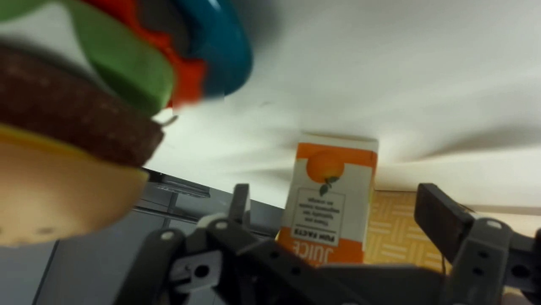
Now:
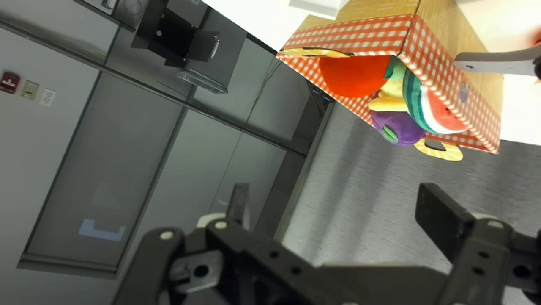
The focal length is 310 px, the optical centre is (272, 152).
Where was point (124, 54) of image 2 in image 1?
hidden
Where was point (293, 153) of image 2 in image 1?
hidden
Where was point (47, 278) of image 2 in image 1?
out of view
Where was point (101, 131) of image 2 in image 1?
[77, 262]
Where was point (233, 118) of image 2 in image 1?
hidden
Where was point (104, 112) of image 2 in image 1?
[79, 241]
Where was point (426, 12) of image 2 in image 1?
hidden
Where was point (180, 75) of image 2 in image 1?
[159, 186]
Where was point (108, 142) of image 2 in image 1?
[85, 273]
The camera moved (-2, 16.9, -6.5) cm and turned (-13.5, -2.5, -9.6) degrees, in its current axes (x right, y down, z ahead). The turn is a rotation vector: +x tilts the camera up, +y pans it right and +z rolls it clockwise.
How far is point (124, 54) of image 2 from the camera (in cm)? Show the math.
In image 1: hidden, so can't triangulate
Depth ≈ 226.6 cm
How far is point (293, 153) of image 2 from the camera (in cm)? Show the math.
In image 1: hidden, so can't triangulate
Depth ≈ 310.1 cm
